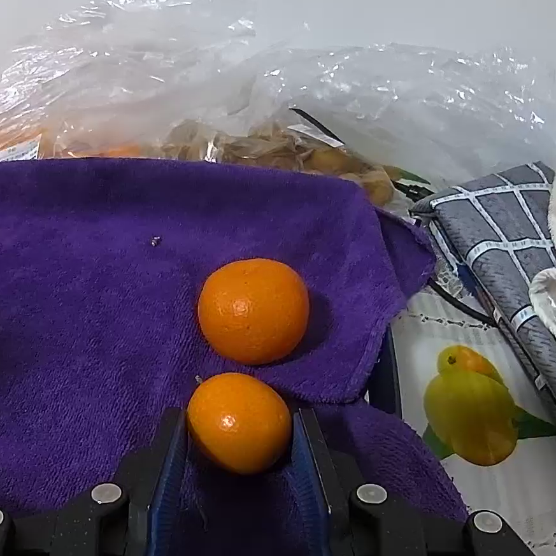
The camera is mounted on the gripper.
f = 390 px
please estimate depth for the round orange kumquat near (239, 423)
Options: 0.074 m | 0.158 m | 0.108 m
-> 0.108 m
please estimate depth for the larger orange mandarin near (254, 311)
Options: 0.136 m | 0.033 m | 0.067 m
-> 0.136 m
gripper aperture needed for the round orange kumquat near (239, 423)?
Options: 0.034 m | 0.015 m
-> 0.034 m
